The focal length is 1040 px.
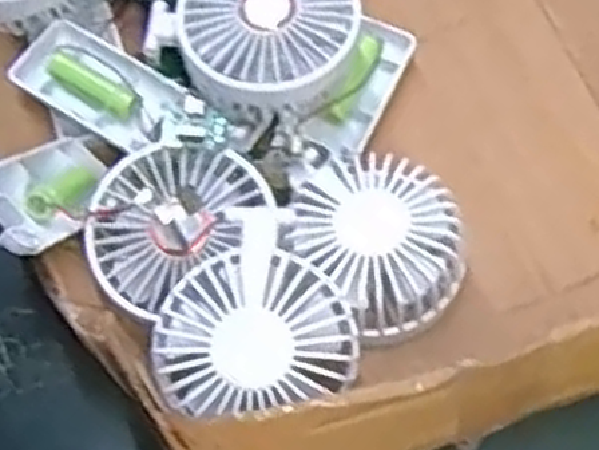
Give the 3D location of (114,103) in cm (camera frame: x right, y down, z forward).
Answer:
(-9.3, -6.0, 53.4)

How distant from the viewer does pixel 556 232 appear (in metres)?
0.525

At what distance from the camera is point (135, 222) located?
1.569ft

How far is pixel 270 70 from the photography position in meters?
0.514

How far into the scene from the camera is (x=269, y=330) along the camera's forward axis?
0.424 metres

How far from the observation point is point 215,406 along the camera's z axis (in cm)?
42.2

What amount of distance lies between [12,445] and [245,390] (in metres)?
0.133

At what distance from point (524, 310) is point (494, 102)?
0.415 ft

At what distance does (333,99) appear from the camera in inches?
20.85

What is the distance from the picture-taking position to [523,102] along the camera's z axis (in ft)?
1.865

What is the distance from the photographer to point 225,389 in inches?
16.61

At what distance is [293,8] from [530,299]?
18.0 centimetres

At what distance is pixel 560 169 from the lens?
0.546 meters

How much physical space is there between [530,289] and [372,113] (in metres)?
0.123

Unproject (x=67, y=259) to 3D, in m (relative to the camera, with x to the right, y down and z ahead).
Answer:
(-0.107, 0.016, 0.483)

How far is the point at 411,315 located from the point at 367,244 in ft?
0.127

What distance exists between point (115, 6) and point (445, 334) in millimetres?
256

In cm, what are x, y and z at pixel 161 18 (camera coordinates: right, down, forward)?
(-6.9, -10.2, 53.9)
